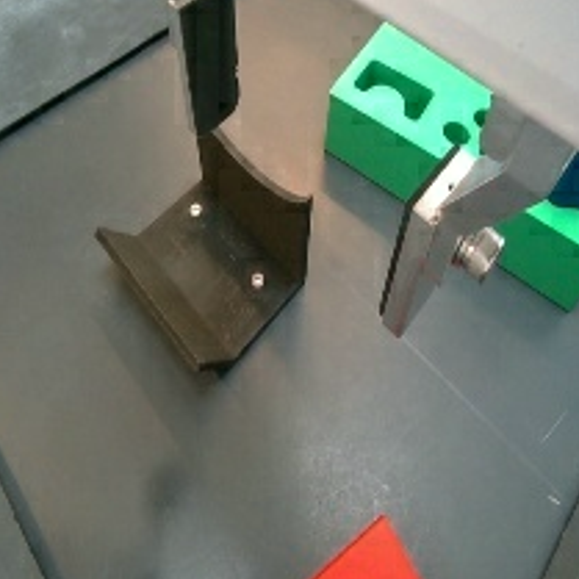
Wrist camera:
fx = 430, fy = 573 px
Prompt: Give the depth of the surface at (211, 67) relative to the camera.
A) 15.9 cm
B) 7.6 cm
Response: A

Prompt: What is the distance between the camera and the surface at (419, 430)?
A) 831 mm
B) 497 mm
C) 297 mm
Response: C

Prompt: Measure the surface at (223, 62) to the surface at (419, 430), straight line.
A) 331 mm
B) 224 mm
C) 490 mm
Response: B

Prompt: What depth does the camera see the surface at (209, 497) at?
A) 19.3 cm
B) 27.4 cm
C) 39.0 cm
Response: B

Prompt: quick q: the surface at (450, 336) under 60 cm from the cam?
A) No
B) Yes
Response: B

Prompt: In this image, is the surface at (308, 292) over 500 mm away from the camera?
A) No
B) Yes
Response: A

